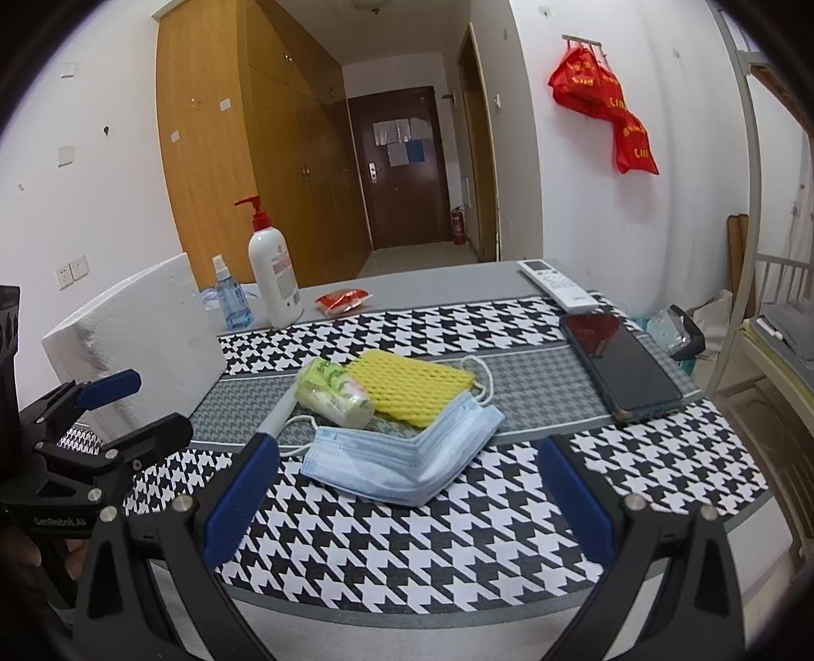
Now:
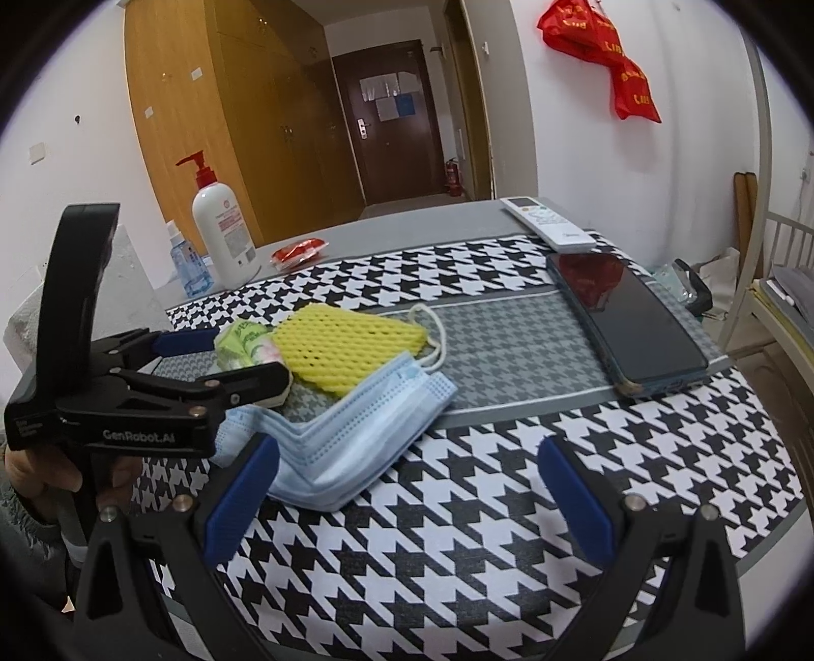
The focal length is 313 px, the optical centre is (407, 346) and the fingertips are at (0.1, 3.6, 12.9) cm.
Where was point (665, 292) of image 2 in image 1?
[653, 343]
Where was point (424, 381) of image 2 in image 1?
[480, 411]
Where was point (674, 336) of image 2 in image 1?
[657, 377]
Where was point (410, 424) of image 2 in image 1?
[476, 441]
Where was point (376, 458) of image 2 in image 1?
[456, 464]
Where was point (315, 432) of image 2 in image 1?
[421, 443]
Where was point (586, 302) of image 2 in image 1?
[588, 350]
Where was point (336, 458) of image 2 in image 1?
[432, 462]
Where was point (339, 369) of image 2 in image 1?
[412, 403]
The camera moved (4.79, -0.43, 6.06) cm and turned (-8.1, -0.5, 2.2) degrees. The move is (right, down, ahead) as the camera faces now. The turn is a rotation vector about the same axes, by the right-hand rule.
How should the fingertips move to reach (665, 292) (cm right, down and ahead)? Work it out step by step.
Same point in image 1: (653, 343)
Lens distortion: too large to triangulate
Depth ≈ 19.4 cm
Right of the camera ≈ 21.9 cm
Down from the camera ≈ -4.5 cm
From the fingertips = (right, down, depth) - fingertips = (21.9, -4.5, 19.4) - (0.1, 3.6, 12.9) = (21.8, -8.1, 6.5) cm
Is that point where the fingertips would close? no
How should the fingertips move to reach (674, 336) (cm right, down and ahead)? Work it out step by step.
Same point in image 1: (657, 377)
Lens distortion: too large to triangulate
Depth ≈ 15.1 cm
Right of the camera ≈ 17.8 cm
Down from the camera ≈ -0.6 cm
From the fingertips = (right, down, depth) - fingertips = (17.8, -0.6, 15.1) - (0.1, 3.6, 12.9) = (17.7, -4.2, 2.2) cm
Is that point where the fingertips would close? no
